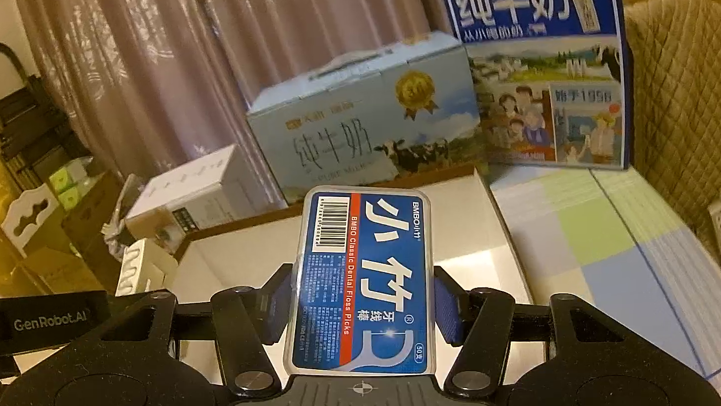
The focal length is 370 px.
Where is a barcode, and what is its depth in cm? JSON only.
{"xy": [333, 209], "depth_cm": 14.0}
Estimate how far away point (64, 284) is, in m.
0.908
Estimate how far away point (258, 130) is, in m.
0.438
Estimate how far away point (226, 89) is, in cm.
134.3
